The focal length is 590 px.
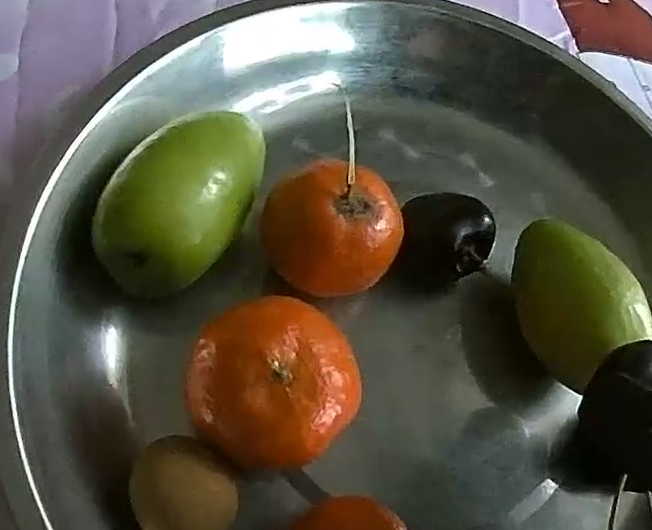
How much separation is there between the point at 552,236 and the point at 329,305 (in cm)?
6.8

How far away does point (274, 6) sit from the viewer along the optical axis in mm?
176

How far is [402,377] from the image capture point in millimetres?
164

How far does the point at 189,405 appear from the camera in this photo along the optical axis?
0.436 ft

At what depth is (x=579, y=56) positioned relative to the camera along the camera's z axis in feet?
0.841

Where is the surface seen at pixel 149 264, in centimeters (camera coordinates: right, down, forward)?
(-4.4, -0.1, 14.4)

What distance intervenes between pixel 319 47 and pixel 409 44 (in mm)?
31

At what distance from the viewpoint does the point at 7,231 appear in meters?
0.133

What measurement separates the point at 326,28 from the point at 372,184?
6.6 centimetres

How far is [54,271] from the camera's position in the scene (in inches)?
5.60

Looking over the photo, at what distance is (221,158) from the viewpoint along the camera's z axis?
15.3 centimetres

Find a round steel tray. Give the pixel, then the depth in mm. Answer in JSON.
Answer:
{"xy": [57, 289], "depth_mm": 142}

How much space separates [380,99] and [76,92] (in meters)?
0.104

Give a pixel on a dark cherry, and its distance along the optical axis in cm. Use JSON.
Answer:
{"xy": [448, 235], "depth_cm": 16.7}

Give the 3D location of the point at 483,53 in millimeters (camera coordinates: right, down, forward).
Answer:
(54, -78, 196)

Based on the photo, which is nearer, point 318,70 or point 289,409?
point 289,409

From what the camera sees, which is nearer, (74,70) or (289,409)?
(289,409)

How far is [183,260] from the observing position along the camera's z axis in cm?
14.6
